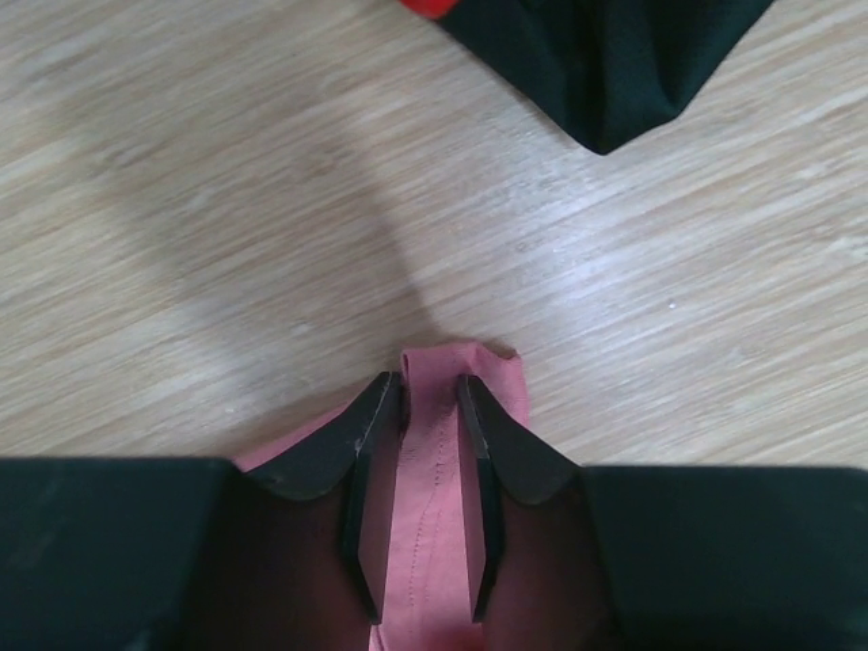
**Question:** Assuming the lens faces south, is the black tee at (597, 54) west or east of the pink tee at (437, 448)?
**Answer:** west

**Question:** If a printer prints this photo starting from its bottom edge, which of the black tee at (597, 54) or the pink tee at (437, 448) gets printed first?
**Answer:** the pink tee

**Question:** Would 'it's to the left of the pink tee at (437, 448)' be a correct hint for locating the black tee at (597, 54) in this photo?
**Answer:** no

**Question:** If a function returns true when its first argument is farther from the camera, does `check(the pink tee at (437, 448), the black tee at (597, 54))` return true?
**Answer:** yes

